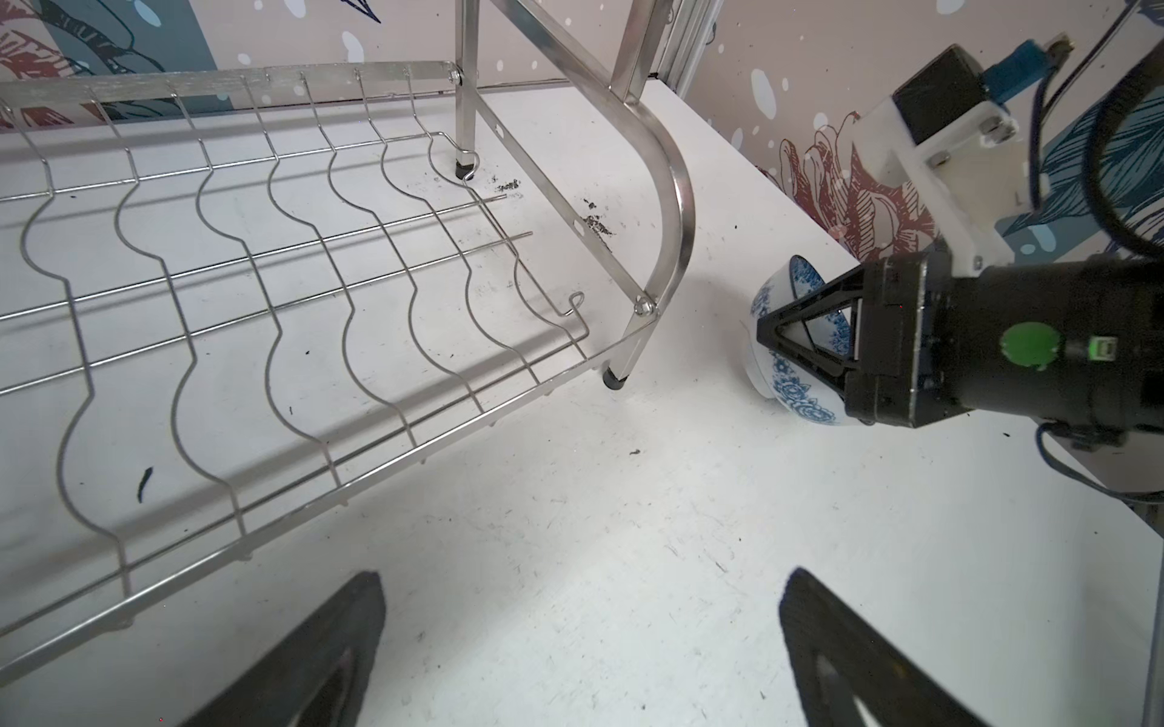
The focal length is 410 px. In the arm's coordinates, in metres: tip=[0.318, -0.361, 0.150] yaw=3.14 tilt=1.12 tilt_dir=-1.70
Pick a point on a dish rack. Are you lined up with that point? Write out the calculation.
Dish rack: pixel (674, 207)
Where the gripper would land if lowered straight down: (506, 639)
Offset right in the image ≈ 0.048 m
Offset up in the image ≈ 0.151 m
Image right, in the arm's axes = (cos(yaw), sin(yaw)) = (cos(3.14), sin(3.14)) = (-1.000, 0.002)
Image up, in the arm's axes = (-sin(yaw), cos(yaw)) = (-0.002, -1.000)
Move = offset right × image right + offset up × image up = 0.048 × (-1.000, 0.002) + 0.151 × (-0.002, -1.000) = (-0.048, -0.151) m
Goal = tip + move = (0.318, -0.361) + (-0.048, -0.151) = (0.270, -0.512) m
Distance to move = √((-0.048)² + (-0.151)²) = 0.158 m
Lined up (within 0.02 m)? 0.158 ≥ 0.02, so no
